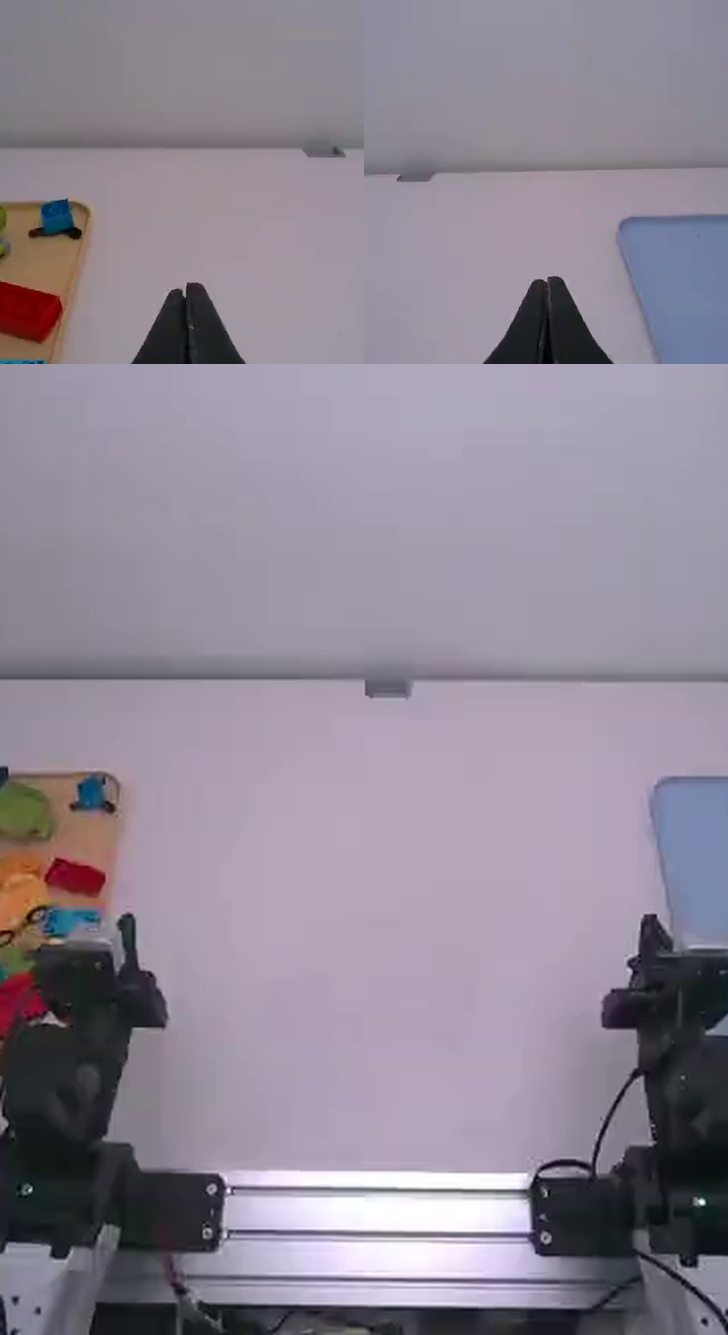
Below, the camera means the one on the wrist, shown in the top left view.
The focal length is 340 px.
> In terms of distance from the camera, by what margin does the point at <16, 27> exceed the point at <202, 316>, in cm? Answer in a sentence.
It's 41.3cm deeper.
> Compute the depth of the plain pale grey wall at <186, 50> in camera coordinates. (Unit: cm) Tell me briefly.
Maybe 51.2cm.
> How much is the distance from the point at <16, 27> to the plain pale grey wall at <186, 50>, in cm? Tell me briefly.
roughly 24.9cm
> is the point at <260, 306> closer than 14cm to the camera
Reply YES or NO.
NO
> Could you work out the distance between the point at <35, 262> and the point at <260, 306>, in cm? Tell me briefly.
Approximately 23.0cm.
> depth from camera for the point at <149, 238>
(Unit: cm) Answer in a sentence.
Its depth is about 38.3cm.
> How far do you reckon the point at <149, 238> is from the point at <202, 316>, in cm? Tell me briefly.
Somewhere around 31.5cm.
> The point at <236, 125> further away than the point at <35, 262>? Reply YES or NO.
YES
